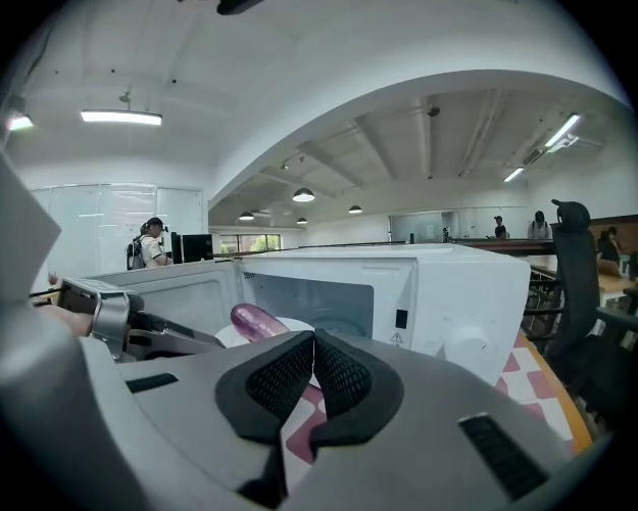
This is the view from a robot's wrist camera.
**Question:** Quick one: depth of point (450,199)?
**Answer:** about 3.95 m

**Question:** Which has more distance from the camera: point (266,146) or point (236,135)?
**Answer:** point (236,135)

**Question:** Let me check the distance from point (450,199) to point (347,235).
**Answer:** about 3.77 m

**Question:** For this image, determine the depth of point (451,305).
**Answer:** about 0.09 m

